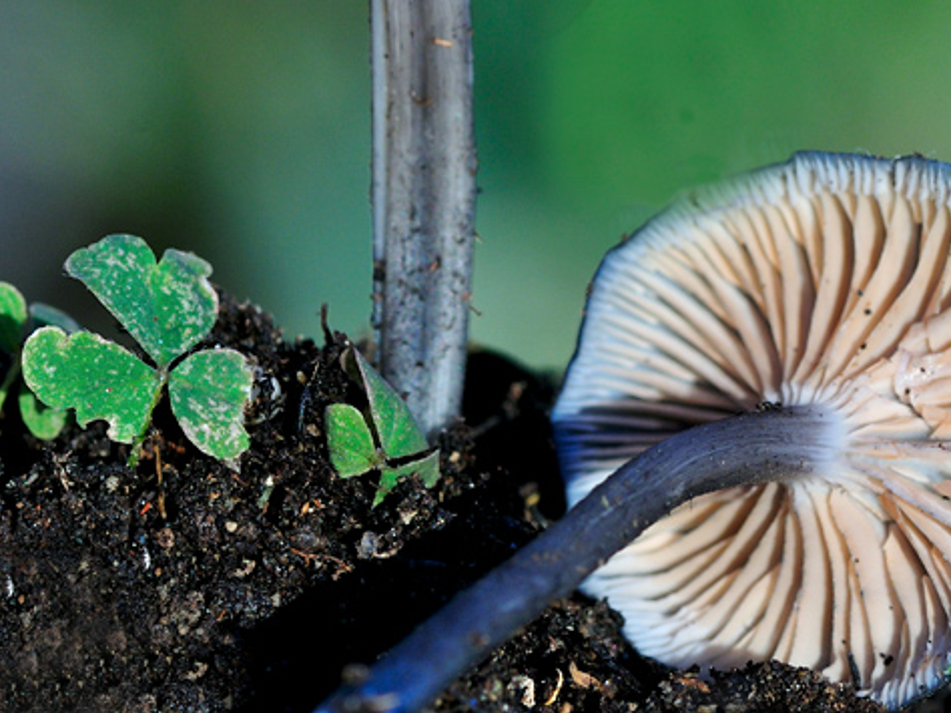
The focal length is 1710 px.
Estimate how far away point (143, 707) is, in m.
0.070
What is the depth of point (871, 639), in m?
0.082
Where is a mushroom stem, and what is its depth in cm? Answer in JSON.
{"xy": [578, 555], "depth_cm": 7.0}
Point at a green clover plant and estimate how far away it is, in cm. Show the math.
Pixel: (161, 334)
Endpoints: (65, 270), (247, 444)
Span in pixels = sqrt((247 - 65)^2 + (444 - 270)^2) = 252 px
Real span ≈ 1.1 cm
Distance from the camera = focal length * real span / span in pixels = 1710 * 1.1 / 252 = 7.5 cm
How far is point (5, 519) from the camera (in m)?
0.075
